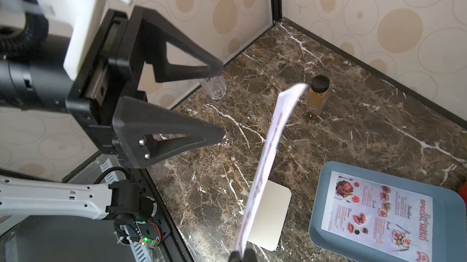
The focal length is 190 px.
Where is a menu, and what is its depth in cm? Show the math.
Pixel: (382, 216)
Edge pixels: (374, 248), (390, 186)
Apparent size = sqrt((390 - 374)**2 + (248 - 186)**2) = 64 px
Physical size ~ 13.8 cm
Distance from the camera = focal length * physical size / apparent size = 190 * 13.8 / 64 = 41.0 cm
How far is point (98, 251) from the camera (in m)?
0.54
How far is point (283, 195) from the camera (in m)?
0.48
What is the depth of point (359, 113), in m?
0.53
